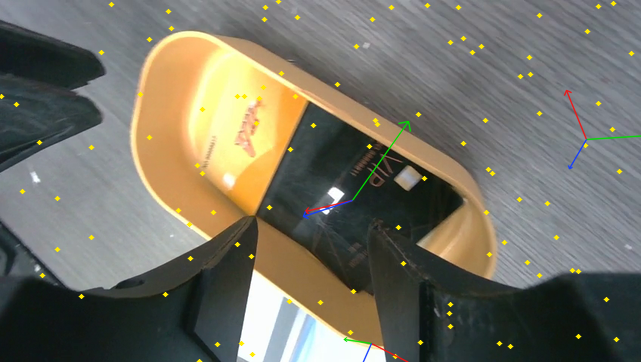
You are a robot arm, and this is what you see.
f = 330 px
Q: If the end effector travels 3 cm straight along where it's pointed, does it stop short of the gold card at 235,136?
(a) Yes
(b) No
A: a
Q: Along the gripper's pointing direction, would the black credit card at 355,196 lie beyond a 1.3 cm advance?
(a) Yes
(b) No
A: a
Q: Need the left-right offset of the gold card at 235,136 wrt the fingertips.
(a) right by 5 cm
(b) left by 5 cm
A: b
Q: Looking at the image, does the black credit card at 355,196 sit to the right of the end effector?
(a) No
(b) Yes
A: b
